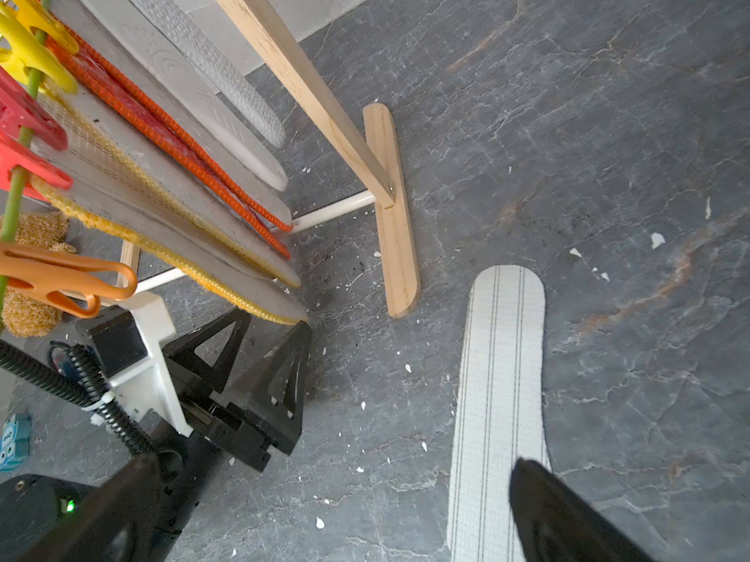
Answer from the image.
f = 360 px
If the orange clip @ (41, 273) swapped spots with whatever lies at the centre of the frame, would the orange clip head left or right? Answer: right
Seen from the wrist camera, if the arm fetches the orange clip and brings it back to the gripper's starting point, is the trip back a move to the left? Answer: no
